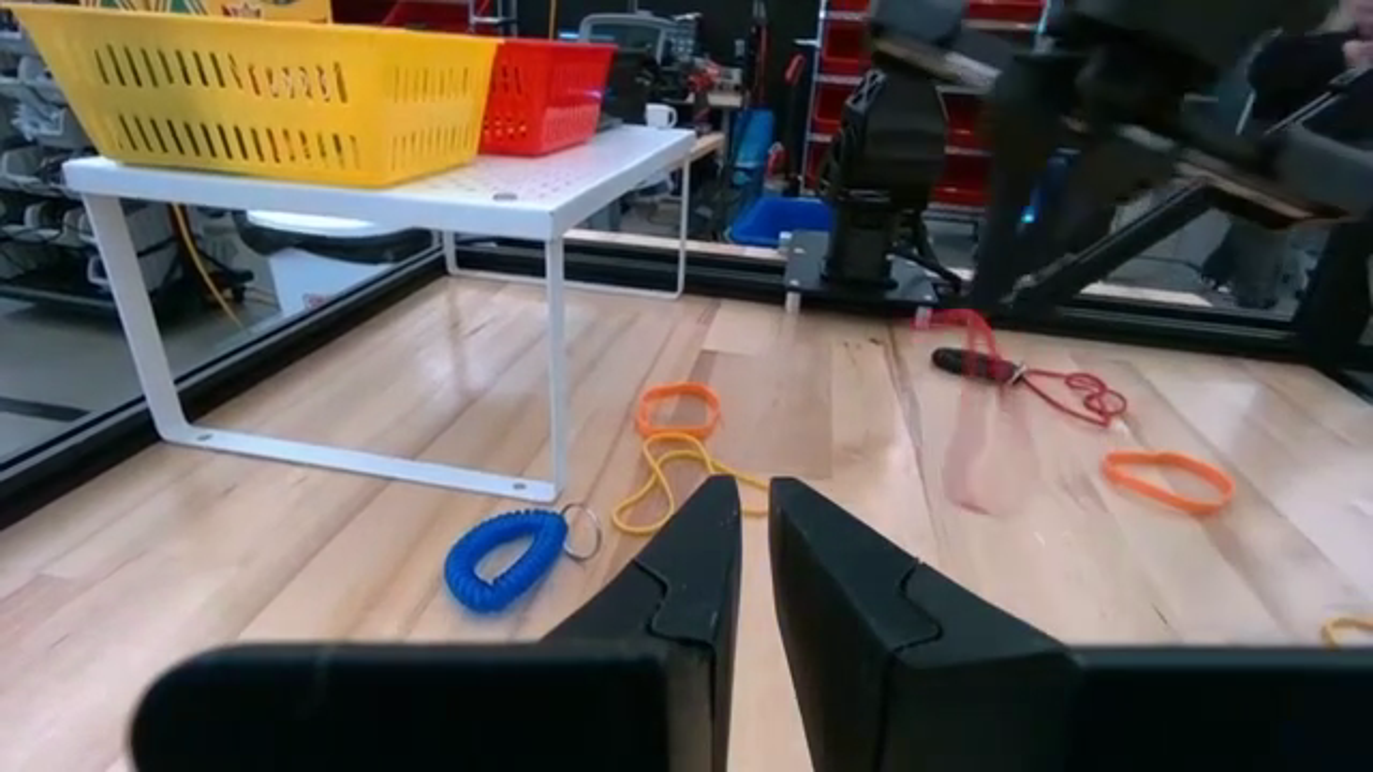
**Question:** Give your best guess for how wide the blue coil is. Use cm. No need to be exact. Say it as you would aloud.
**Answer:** five centimetres

